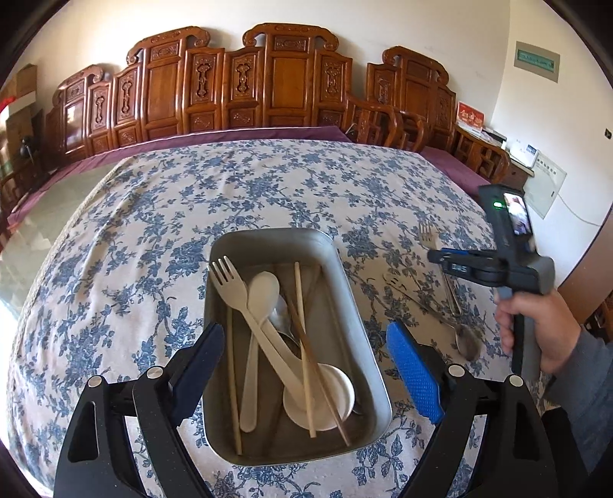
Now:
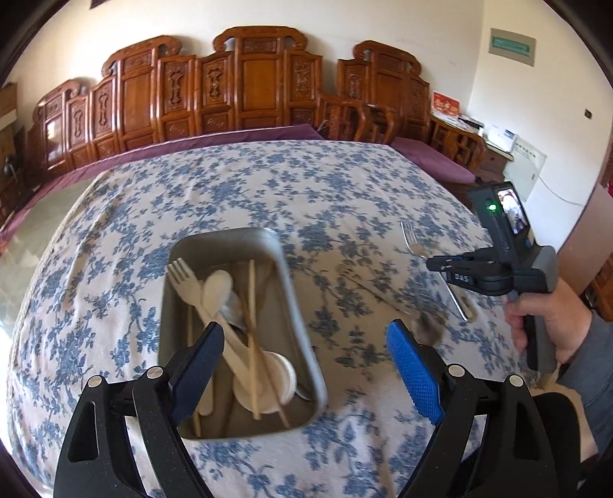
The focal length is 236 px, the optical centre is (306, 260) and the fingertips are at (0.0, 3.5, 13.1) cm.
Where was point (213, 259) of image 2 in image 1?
[257, 259]
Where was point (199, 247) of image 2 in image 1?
[244, 245]
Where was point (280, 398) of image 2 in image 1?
[339, 415]
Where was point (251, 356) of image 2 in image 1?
[304, 368]
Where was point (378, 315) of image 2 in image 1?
[423, 327]
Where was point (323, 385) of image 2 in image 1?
[387, 400]
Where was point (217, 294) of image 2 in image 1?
[265, 298]
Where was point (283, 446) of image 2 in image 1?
[332, 463]
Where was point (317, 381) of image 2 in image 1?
[376, 395]
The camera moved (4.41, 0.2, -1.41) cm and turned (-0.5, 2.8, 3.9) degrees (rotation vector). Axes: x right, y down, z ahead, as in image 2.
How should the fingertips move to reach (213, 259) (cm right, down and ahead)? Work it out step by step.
Same point in image 1: (257, 259)
Lens distortion: too large to triangulate
Estimated depth ≈ 27.6 cm
Right of the camera ≈ -11.5 cm
Down from the camera ≈ -0.1 cm
Offset = (right, down, depth) - fingertips = (-11.5, -0.1, 27.6) - (0.0, 3.5, 13.1) = (-11.5, -3.6, 14.5) cm
Between the fingers? no
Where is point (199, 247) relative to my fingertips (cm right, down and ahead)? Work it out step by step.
Same point in image 1: (244, 245)
Lens distortion: too large to triangulate
Estimated depth ≈ 25.6 cm
Right of the camera ≈ -12.4 cm
Down from the camera ≈ -1.6 cm
Offset = (right, down, depth) - fingertips = (-12.4, -1.6, 25.6) - (0.0, 3.5, 13.1) = (-12.4, -5.1, 12.5) cm
Between the fingers? no
